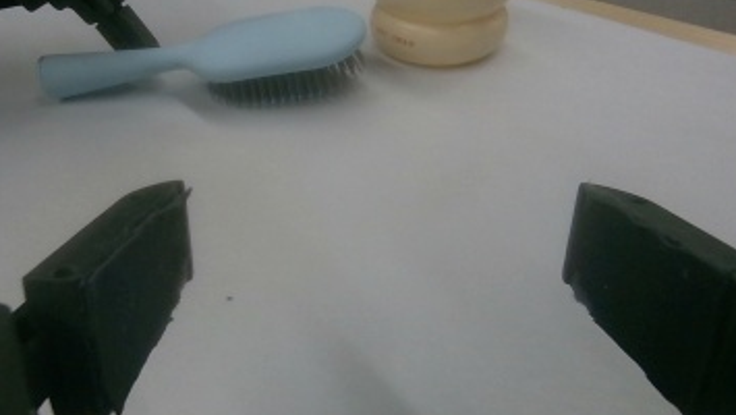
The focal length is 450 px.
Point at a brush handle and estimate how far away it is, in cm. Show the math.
Pixel: (77, 73)
Opposite edges: (106, 53), (111, 85)
Span in the image = √((111 − 106)² + (85 − 53)²) = 32 px
Real span ≈ 2.2 cm
Distance from the camera = focal length × real span ÷ span in the image = 450 × 2.2 ÷ 32 = 30.9 cm
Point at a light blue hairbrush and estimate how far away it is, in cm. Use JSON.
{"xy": [276, 59], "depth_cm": 27.6}
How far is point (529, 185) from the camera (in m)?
0.23
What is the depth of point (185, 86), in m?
0.32
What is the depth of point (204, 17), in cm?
41.5
